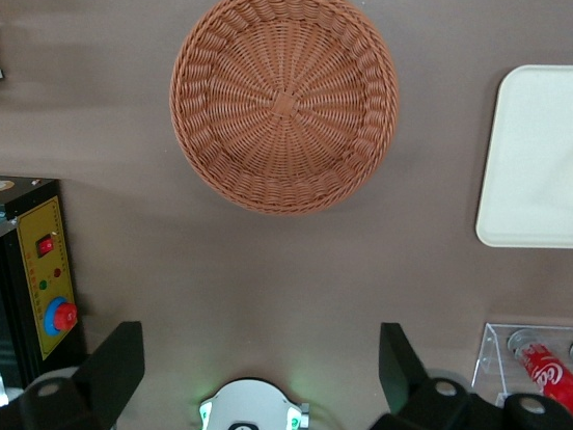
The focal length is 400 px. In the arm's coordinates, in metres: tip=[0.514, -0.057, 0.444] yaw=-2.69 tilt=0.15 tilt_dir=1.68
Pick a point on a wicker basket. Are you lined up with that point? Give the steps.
Wicker basket: at (283, 95)
Spot straight below the gripper: (298, 146)
Gap right in the image ≈ -0.019 m
Gap up in the image ≈ 0.070 m
Image right, in the arm's axes = (cos(yaw), sin(yaw)) = (cos(-2.69), sin(-2.69)) = (-0.900, -0.436)
Image up, in the arm's axes = (-sin(yaw), cos(yaw)) = (0.436, -0.900)
Move = gap right · image right + gap up · image up = -0.019 · (-0.900, -0.436) + 0.070 · (0.436, -0.900) = (0.048, -0.055) m
New position = tip + move = (0.514, -0.057) + (0.048, -0.055) = (0.562, -0.112) m
Length of the move = √(0.048² + (-0.055)²) = 0.073 m
Lined up (within 0.02 m)? 0.073 ≥ 0.02, so no
